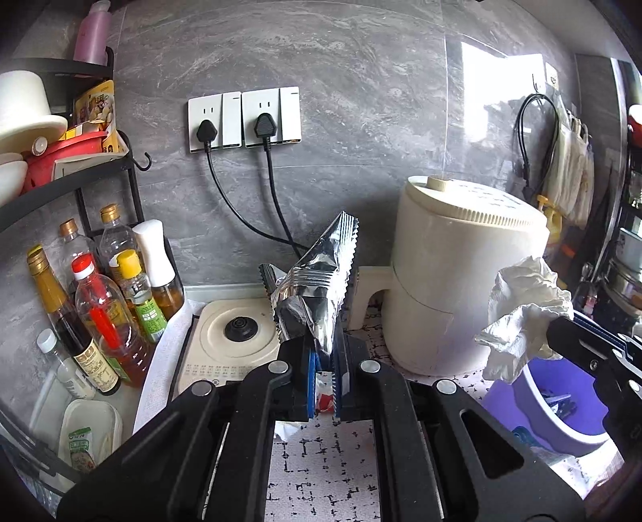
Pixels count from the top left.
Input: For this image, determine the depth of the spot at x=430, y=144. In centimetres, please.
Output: Its depth is about 37.0 centimetres.
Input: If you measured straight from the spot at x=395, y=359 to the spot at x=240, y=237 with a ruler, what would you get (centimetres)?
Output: Around 32.1 centimetres.
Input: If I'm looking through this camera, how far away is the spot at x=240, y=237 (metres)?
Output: I'd estimate 0.409 metres.
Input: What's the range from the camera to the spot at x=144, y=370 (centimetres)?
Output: 28.0 centimetres, roughly.
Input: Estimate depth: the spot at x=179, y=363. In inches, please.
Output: Maybe 13.1 inches.
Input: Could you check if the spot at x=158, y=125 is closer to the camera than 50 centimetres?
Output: Yep
